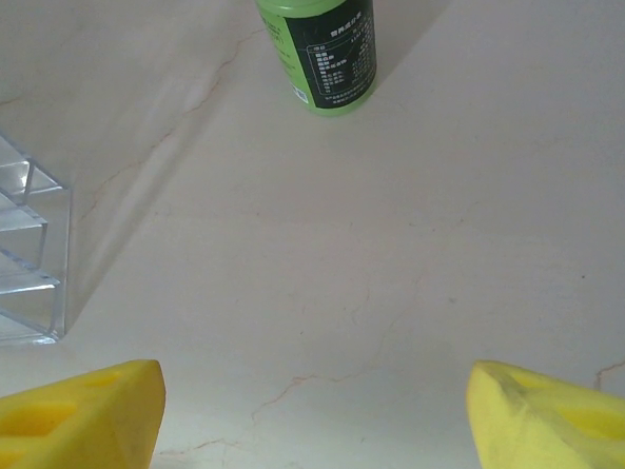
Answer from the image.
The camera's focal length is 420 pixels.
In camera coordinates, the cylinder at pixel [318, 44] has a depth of 0.176 metres.
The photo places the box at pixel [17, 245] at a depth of 0.259 metres.
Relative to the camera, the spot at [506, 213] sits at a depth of 0.209 metres.
